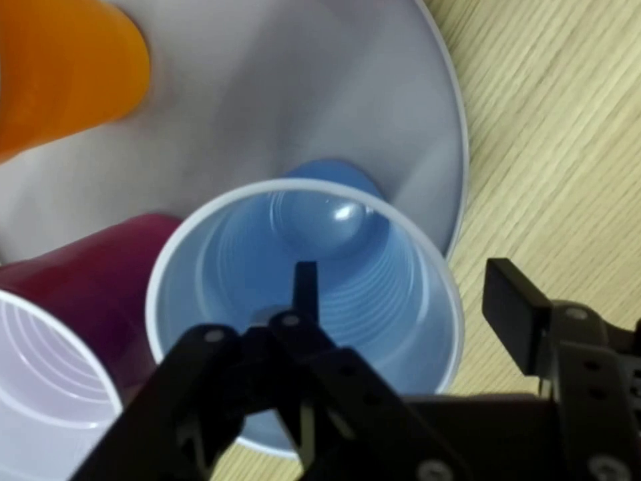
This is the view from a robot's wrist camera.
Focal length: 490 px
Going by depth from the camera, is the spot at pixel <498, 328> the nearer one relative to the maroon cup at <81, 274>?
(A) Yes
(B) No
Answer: A
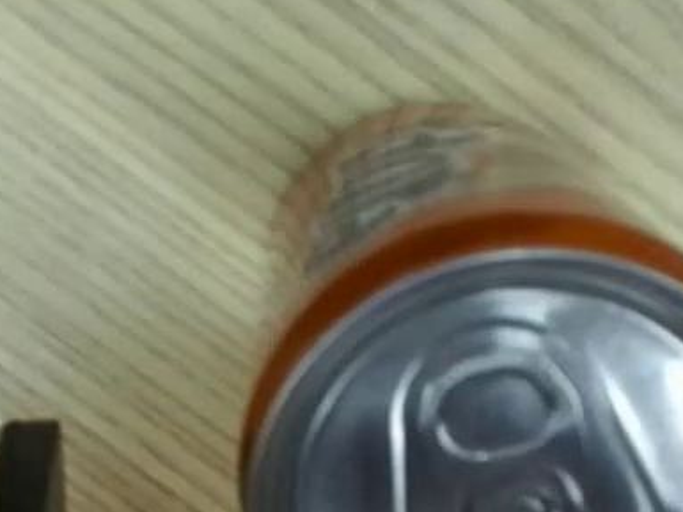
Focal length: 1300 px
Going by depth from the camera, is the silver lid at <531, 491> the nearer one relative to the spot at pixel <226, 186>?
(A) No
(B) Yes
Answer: B
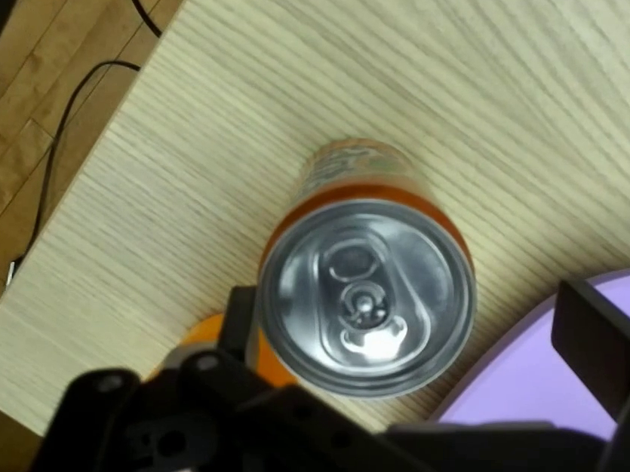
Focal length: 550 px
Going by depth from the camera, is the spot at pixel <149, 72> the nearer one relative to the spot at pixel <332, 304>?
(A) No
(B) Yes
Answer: A
